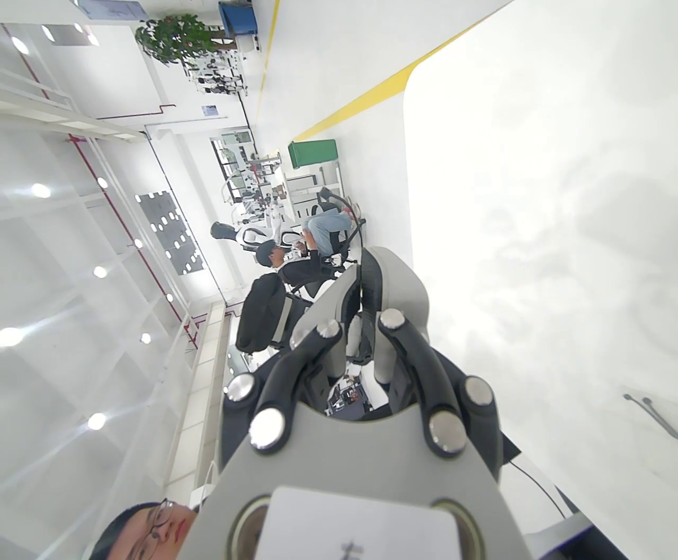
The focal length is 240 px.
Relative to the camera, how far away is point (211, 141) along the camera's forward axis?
6.119 metres

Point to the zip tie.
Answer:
(362,239)

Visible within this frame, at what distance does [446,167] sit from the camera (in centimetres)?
35.8

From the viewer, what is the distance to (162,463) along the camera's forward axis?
466.4 cm

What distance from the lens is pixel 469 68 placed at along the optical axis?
0.281m

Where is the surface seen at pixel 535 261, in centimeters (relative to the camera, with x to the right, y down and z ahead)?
(20.6, -0.1, 27.5)

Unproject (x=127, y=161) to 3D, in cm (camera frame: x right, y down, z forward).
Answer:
(-570.1, -246.8, 581.3)

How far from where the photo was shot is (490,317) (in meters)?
0.363

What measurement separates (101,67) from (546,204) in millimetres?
8242

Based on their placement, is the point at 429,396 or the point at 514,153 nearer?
the point at 429,396

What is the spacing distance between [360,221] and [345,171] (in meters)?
0.585

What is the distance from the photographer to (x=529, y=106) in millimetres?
235

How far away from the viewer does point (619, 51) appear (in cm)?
17.2

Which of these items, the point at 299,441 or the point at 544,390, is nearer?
the point at 299,441

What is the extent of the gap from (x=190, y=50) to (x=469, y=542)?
20.022 feet

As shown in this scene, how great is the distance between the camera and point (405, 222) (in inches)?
67.13

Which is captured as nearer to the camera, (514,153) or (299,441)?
(299,441)

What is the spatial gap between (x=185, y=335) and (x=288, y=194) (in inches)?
241.68
